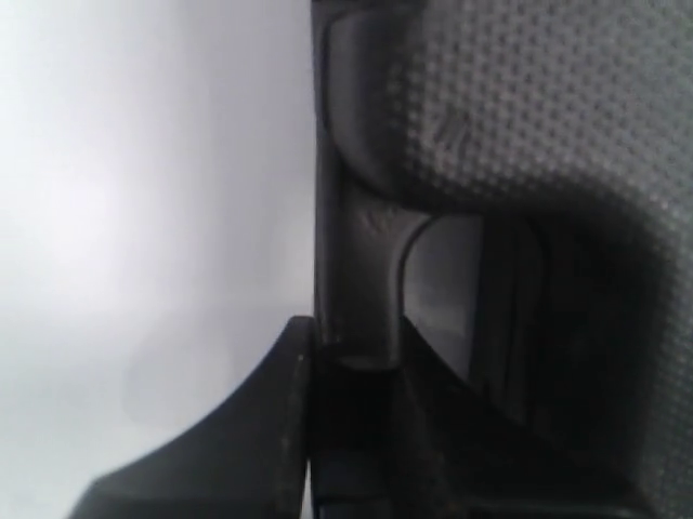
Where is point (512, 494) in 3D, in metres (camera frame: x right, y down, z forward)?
(0.017, 0.026, 0.054)

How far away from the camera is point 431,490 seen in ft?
0.20

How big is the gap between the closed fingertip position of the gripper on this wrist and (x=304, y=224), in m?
0.04

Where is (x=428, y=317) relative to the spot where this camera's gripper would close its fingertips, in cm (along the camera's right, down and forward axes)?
(2.0, -1.1, 1.9)

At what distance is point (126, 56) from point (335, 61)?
6.1 cm

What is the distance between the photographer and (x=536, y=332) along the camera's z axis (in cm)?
10.1

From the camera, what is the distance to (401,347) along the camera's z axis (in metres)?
0.10

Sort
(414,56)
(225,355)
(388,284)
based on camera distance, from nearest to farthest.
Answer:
1. (414,56)
2. (388,284)
3. (225,355)

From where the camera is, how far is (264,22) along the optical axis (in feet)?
0.37

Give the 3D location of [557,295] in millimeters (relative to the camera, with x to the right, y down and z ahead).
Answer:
(37, 10, 93)

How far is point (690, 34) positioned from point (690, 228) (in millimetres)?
26

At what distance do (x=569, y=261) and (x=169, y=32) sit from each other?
9.0 cm

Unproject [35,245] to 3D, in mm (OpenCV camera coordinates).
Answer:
(-70, 2, 121)

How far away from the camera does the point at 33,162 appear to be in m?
0.12

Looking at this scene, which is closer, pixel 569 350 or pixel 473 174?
pixel 473 174

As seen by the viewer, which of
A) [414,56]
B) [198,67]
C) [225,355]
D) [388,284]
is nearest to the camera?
[414,56]

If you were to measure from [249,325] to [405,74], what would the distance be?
0.09m

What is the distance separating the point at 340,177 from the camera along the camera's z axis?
0.283 ft

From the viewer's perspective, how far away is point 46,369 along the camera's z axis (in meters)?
0.13

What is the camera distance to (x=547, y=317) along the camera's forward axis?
0.10 metres

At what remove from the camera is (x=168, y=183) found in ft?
0.40

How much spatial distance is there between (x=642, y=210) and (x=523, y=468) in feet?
0.13

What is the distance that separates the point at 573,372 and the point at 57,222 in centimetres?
11.0

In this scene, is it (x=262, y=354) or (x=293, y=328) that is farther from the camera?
(x=262, y=354)

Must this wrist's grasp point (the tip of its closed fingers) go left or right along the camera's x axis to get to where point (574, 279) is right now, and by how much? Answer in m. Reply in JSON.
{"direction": "right", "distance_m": 0.036}

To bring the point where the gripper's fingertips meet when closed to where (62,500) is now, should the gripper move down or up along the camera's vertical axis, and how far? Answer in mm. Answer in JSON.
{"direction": "down", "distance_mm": 38}
